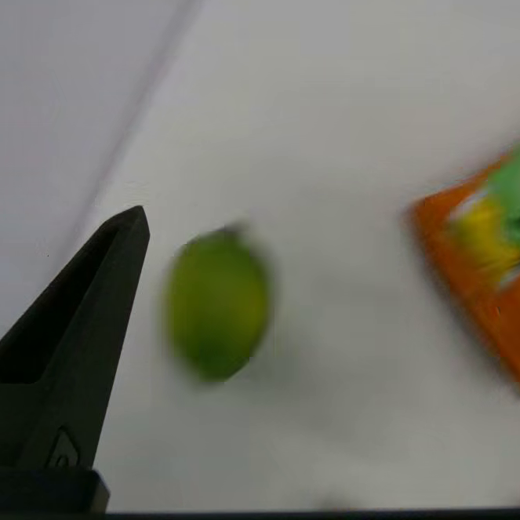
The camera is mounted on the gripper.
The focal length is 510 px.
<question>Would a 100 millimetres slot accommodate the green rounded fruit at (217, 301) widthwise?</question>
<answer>Yes.</answer>
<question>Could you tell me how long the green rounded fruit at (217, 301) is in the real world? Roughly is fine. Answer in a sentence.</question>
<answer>From one end to the other, the green rounded fruit at (217, 301) is roughly 85 millimetres.</answer>
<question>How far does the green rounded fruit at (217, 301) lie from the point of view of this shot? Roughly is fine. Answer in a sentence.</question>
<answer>The camera is separated from the green rounded fruit at (217, 301) by 272 millimetres.</answer>
